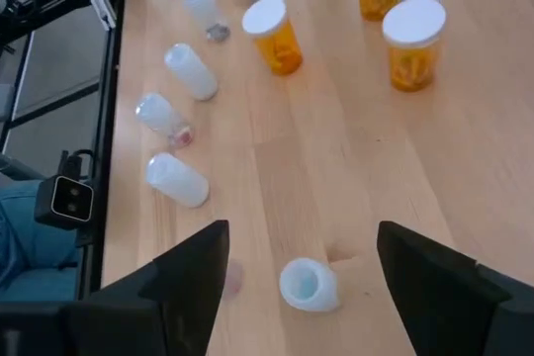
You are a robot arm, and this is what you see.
**How far past the fingertips, in the pointing direction, is the small pale bottle seen at (x=156, y=114), in mm?**
223 mm

**Robot, how far up or down in your own frame do you need to shift to line up with the small pale bottle seen at (x=156, y=114), in mm?**
up by 4 mm

**Left/right offset of the small pale bottle seen at (x=156, y=114) with respect to the end effector, in mm?**
left by 131 mm

